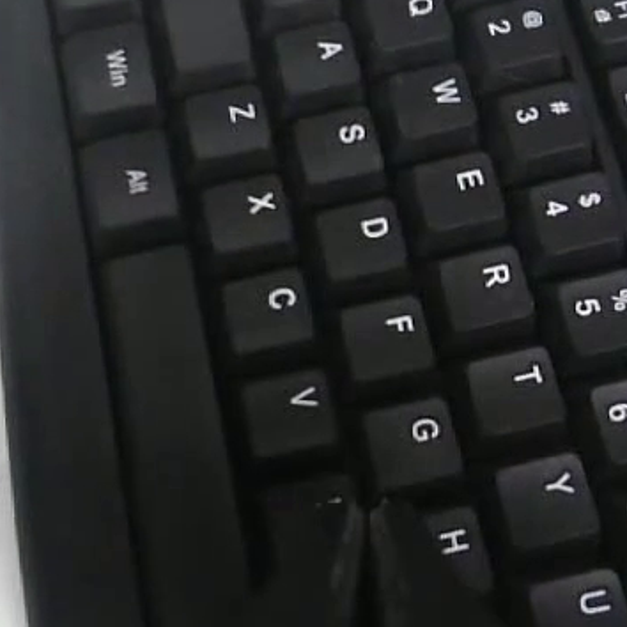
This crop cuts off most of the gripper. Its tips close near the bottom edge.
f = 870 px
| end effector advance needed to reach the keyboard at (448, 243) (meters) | 0.052 |
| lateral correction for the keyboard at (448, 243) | right |
